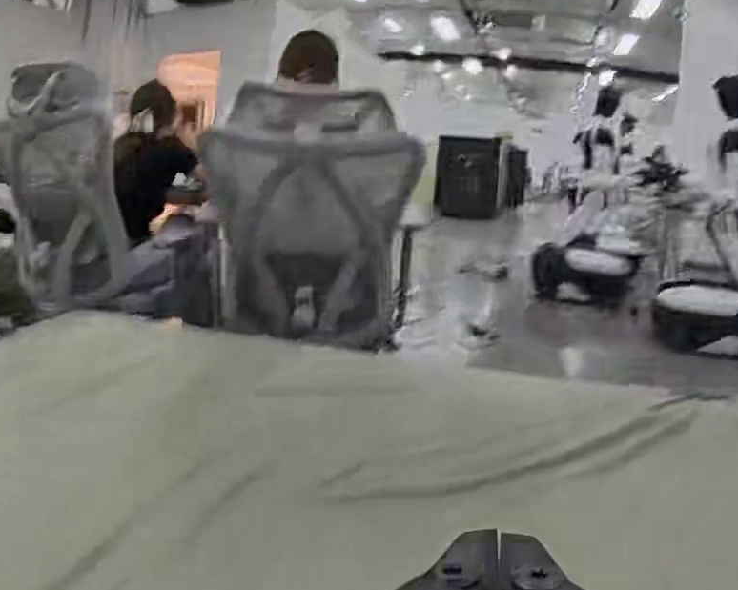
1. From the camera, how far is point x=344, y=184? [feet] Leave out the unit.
3.8
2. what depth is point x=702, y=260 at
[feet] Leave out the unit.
10.1
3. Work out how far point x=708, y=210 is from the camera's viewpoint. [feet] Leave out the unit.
8.2
